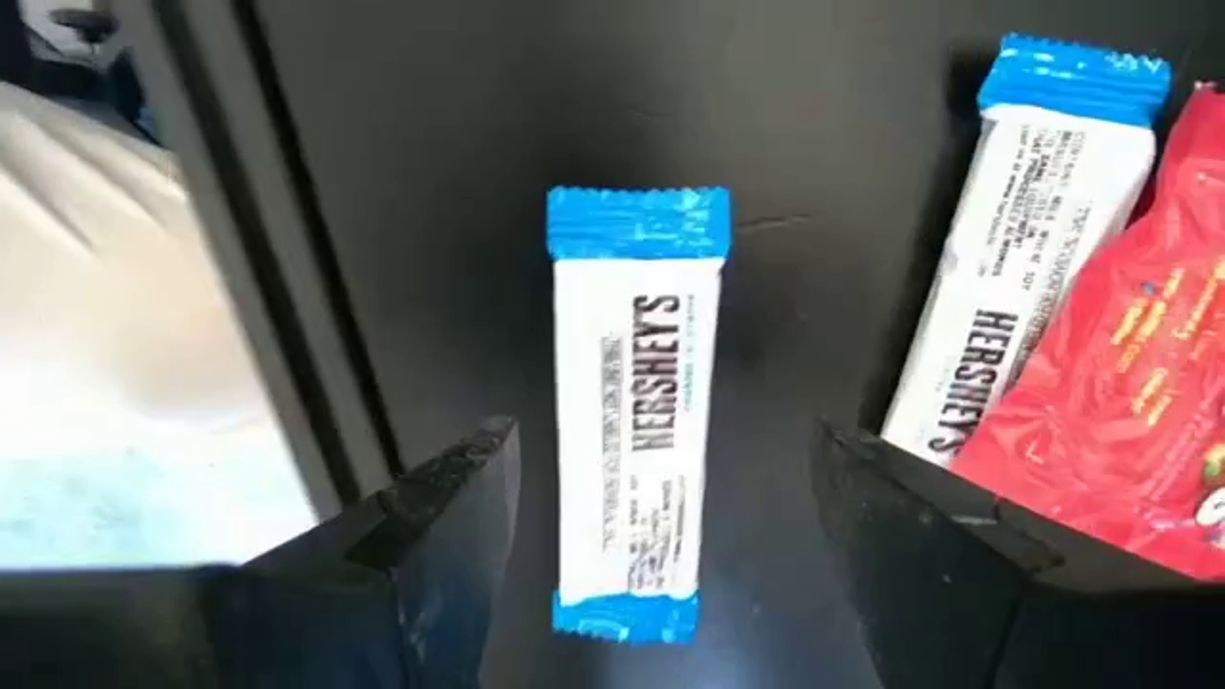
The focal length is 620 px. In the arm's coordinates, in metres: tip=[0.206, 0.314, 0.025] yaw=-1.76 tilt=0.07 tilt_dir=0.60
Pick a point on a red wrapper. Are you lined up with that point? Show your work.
Red wrapper: at (1130, 383)
Spot straight below the gripper: (667, 432)
Gap right in the picture ~ 0.088 m
Gap up in the picture ~ 0.009 m
Picture right, in the arm's axes = (cos(yaw), sin(yaw)) = (cos(-1.76), sin(-1.76)) = (-0.188, -0.982)
Picture up, in the arm's axes = (-sin(yaw), cos(yaw)) = (0.982, -0.188)
Move = gap right * picture right + gap up * picture up = 0.088 * (-0.188, -0.982) + 0.009 * (0.982, -0.188) = (-0.008, -0.088) m
Goal = tip + move = (0.206, 0.314) + (-0.008, -0.088) = (0.198, 0.226) m
Length of the move = sqrt((-0.008)**2 + (-0.088)**2) = 0.088 m
Lined up (within 0.02 m)? 0.088 >= 0.02, so no
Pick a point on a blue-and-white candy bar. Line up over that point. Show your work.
Blue-and-white candy bar: at (636, 406)
Spot straight below the gripper: (667, 432)
Gap right in the picture ~ -0.006 m
Gap up in the picture ~ 0.006 m
Picture right, in the arm's axes = (cos(yaw), sin(yaw)) = (cos(-1.76), sin(-1.76)) = (-0.188, -0.982)
Picture up, in the arm's axes = (-sin(yaw), cos(yaw)) = (0.982, -0.188)
Move = gap right * picture right + gap up * picture up = -0.006 * (-0.188, -0.982) + 0.006 * (0.982, -0.188) = (0.007, 0.005) m
Goal = tip + move = (0.206, 0.314) + (0.007, 0.005) = (0.213, 0.319) m
Length of the move = sqrt(0.007**2 + 0.005**2) = 0.009 m
Lined up already (within 0.02 m)? 0.009 < 0.02, so yes
